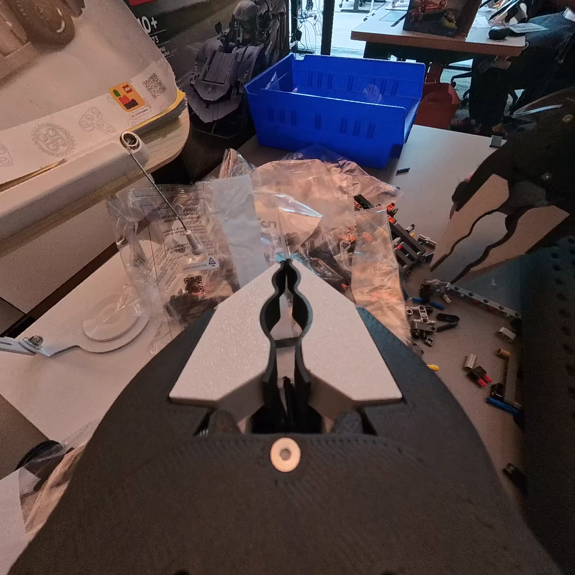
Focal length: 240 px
Need depth of the point at column 399, row 258 from the camera.
0.310 metres
Which is nearer to us in this shot, the point at column 384, row 175 or the point at column 462, row 18?
the point at column 384, row 175
From the camera, how far is the point at column 18, row 6?
0.145 metres
Going by depth from the camera, is the point at column 83, row 263 the nearer one relative to the point at column 313, row 359? Reply YES or NO.
NO
Give me the depth of the point at column 42, row 253.
0.355 metres
